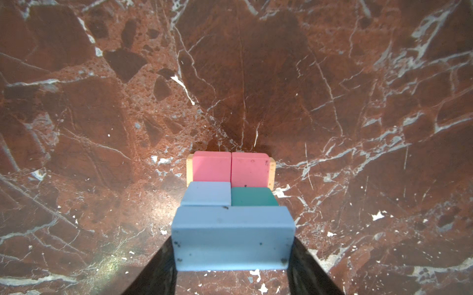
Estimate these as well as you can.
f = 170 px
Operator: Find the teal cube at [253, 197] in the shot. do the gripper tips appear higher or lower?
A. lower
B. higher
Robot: A.
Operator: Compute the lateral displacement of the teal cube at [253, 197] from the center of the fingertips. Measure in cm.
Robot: Right 1.6 centimetres.
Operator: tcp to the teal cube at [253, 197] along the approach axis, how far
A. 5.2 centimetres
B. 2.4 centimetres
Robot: B.
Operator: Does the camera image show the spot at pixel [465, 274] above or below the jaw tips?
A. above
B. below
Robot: B.
